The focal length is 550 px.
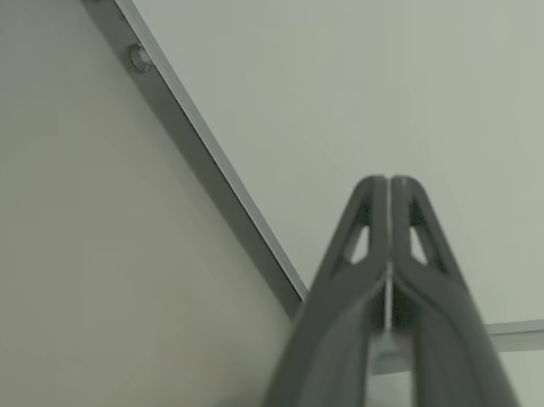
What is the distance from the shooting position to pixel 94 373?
0.636m

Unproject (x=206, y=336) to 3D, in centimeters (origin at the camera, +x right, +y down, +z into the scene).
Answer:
(-8.5, 18.3, 79.9)

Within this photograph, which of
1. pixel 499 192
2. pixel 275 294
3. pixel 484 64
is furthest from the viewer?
pixel 275 294

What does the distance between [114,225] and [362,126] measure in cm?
31.5

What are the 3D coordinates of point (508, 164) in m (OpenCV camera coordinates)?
(0.286, -0.046, 0.627)

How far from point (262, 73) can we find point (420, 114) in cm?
19.2

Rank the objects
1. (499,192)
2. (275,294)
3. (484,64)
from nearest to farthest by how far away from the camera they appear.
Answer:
(484,64) → (499,192) → (275,294)

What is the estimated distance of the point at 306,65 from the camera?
62.8 centimetres

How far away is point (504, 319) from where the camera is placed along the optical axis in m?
0.804

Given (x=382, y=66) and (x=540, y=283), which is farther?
(x=540, y=283)

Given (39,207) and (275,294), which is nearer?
(39,207)

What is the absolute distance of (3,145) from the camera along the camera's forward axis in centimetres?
58.3

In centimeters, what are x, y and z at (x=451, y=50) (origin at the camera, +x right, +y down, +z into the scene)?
(19.1, -16.5, 55.7)

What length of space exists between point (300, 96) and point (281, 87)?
2.5 cm

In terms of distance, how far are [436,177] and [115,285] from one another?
1.320 feet

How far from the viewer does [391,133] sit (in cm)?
64.9

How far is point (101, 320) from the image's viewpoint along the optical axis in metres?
0.656

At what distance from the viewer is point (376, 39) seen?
1.895 ft

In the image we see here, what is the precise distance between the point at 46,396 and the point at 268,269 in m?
0.435

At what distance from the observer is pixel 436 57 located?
56.8 cm

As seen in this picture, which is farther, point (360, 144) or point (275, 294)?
point (275, 294)

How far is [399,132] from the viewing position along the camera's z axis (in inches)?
25.42

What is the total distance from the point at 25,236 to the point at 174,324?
232 mm
